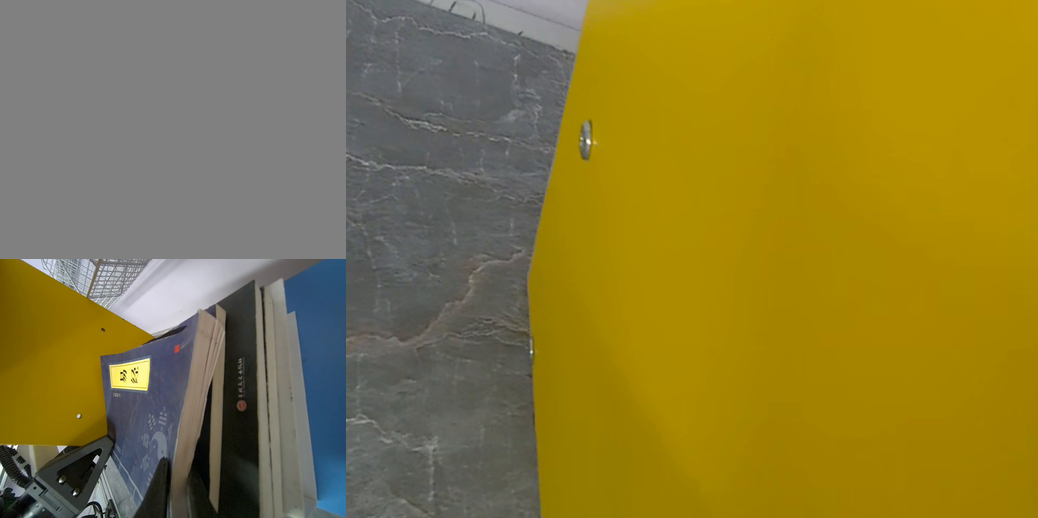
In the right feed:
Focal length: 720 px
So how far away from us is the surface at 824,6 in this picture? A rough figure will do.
8 cm

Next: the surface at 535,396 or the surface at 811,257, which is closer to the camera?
The surface at 811,257

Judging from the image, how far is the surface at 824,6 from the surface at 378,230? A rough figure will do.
30 cm

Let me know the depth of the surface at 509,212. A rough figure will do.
36 cm

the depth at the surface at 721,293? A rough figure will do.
11 cm

